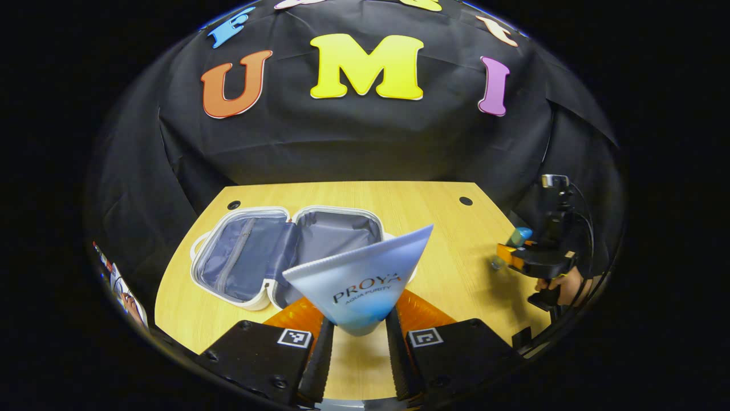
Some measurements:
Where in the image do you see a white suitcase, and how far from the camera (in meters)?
(x=268, y=257), 0.328 m
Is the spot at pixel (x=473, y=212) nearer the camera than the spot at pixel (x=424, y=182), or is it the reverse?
spot at pixel (x=473, y=212)
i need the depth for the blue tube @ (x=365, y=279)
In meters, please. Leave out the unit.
0.072
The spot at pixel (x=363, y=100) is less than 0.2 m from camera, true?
no
